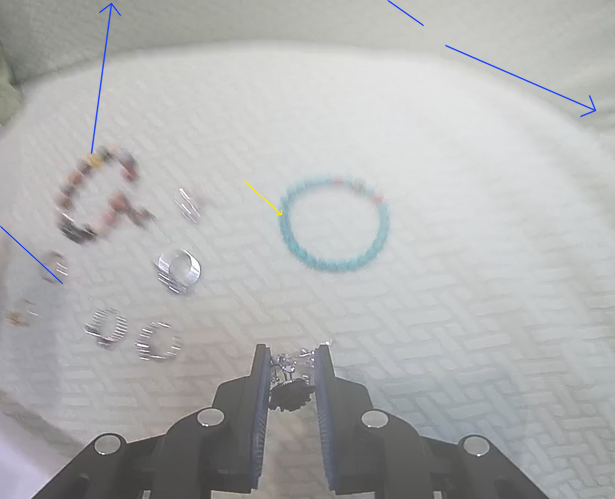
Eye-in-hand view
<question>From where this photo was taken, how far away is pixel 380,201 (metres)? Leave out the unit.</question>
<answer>0.188</answer>
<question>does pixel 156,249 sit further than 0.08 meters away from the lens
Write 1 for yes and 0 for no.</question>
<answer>1</answer>
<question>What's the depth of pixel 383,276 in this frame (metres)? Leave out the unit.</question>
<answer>0.177</answer>
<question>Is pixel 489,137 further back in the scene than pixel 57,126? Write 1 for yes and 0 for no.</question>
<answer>0</answer>
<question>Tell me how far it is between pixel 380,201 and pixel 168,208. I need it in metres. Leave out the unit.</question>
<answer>0.127</answer>
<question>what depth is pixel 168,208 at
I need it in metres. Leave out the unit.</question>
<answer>0.200</answer>
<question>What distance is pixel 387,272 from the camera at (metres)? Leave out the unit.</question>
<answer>0.177</answer>
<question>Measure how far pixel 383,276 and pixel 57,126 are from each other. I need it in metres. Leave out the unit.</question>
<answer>0.305</answer>
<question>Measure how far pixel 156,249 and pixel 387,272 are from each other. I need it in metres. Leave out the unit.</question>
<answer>0.133</answer>
